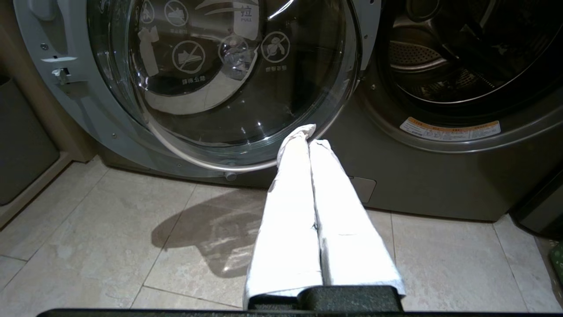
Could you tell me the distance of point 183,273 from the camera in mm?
830

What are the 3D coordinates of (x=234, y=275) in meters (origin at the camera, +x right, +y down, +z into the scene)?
(-0.127, 0.329, 0.828)

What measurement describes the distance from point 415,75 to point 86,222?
133.6 cm

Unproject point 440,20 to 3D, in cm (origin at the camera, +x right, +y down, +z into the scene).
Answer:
(63.2, -55.2, 109.9)

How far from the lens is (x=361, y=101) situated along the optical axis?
73.6 cm

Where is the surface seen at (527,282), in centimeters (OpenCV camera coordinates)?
(73.6, 35.5, 83.0)

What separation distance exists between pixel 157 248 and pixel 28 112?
0.598 m

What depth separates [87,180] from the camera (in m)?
1.067

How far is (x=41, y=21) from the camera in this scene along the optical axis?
36.1cm

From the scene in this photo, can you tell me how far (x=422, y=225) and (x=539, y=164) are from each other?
1.196ft

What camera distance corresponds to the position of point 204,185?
1.065 meters

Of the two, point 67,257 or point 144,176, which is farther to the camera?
point 144,176

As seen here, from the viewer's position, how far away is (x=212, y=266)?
0.846m

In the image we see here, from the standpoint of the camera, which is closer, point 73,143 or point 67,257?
point 67,257

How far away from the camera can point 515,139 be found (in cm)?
72.9

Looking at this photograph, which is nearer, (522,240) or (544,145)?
(544,145)

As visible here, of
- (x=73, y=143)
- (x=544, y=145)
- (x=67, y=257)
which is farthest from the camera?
(x=73, y=143)

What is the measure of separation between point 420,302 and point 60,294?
3.260 ft

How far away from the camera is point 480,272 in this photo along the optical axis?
84.9cm

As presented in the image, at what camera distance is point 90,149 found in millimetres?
1082

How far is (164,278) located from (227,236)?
0.213 m

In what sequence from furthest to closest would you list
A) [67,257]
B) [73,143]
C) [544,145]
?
[73,143], [67,257], [544,145]

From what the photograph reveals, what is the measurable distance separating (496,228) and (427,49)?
724mm
